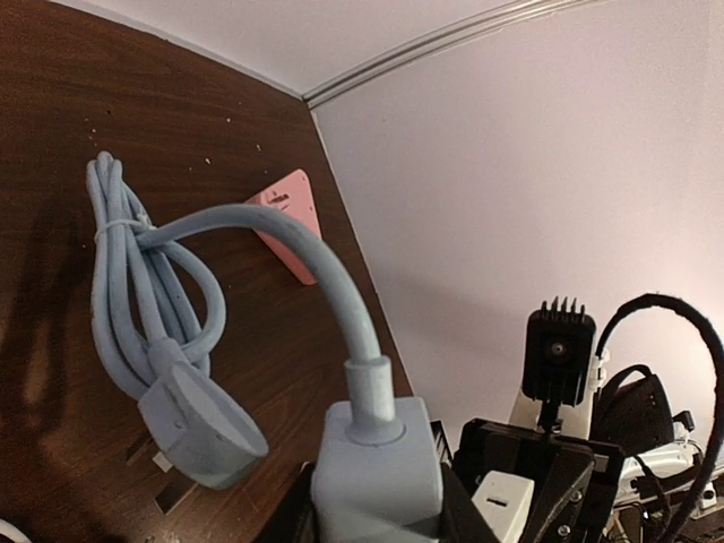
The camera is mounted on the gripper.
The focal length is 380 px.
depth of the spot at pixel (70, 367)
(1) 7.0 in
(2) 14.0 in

(1) 7.0 in

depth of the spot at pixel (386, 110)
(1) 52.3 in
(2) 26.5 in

(2) 26.5 in

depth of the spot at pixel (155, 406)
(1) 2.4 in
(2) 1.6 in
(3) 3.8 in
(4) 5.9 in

(3) 3.8 in

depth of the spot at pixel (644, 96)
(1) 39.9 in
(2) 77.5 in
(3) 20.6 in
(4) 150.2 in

(3) 20.6 in

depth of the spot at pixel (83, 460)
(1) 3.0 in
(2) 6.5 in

(2) 6.5 in

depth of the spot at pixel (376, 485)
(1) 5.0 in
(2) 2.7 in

(2) 2.7 in

